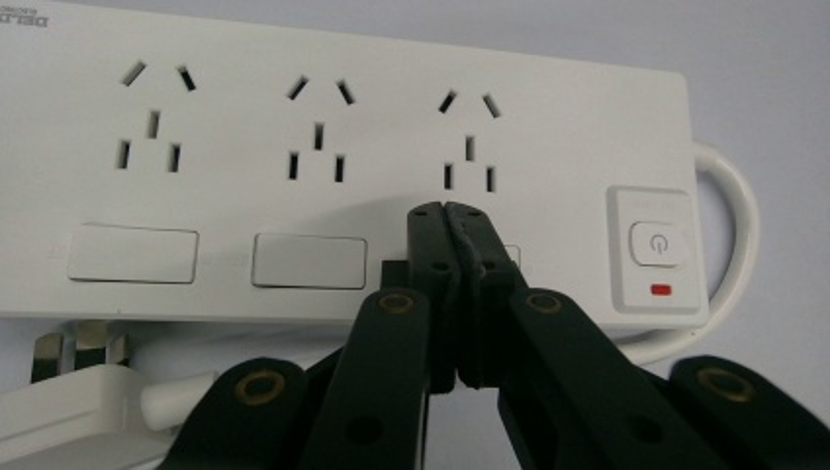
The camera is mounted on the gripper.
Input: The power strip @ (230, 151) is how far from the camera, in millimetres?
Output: 115 millimetres.
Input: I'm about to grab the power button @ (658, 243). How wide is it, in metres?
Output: 0.013 metres.
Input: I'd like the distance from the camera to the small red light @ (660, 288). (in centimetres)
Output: 12.5 centimetres.
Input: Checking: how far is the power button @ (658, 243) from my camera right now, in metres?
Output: 0.127 metres.
